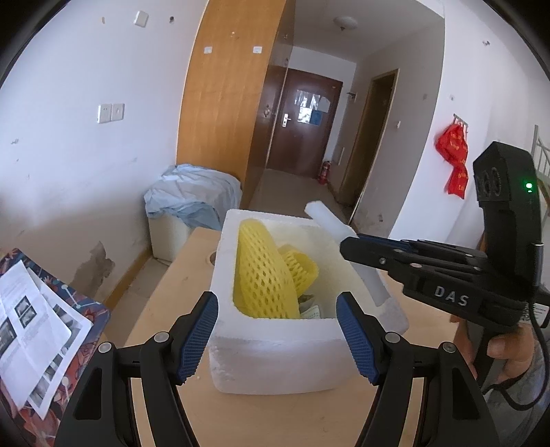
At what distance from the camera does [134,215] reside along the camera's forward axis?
42.22 inches

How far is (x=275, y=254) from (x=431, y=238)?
2001mm

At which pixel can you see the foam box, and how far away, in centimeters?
[275,353], 13.8 centimeters

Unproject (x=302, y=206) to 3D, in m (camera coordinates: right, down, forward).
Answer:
(0.334, -0.419, 2.664)

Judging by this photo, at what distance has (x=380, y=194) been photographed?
72.41 inches

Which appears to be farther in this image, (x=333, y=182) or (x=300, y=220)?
(x=333, y=182)

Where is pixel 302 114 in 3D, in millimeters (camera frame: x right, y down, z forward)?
(467, -2223, 3288)

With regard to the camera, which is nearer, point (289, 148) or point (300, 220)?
point (300, 220)

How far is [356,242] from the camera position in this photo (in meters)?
0.150

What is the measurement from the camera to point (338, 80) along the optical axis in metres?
2.867

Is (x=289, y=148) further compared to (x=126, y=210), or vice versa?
(x=289, y=148)

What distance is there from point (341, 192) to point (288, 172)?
1339mm

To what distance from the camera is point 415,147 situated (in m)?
1.308

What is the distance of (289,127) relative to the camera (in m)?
3.432

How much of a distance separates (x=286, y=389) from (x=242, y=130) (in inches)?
58.80

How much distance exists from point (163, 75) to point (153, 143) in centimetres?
44.9

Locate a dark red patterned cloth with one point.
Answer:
[88,313]

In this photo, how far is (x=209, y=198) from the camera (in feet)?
3.833

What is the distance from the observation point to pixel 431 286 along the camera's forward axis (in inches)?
3.40
